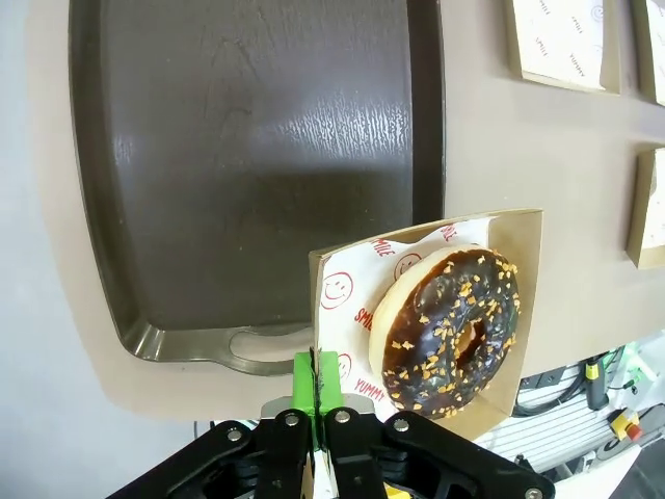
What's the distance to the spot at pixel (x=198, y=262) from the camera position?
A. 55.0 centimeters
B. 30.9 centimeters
B
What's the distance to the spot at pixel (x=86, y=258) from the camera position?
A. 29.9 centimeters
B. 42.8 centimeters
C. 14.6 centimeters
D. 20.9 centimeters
A
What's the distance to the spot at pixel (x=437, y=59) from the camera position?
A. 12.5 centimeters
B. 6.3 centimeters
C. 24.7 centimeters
C
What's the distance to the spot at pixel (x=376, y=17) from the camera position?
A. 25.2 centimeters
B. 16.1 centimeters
A
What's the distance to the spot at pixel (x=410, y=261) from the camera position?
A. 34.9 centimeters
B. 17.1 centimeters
B
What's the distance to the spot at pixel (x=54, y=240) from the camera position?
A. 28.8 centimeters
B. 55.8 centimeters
A
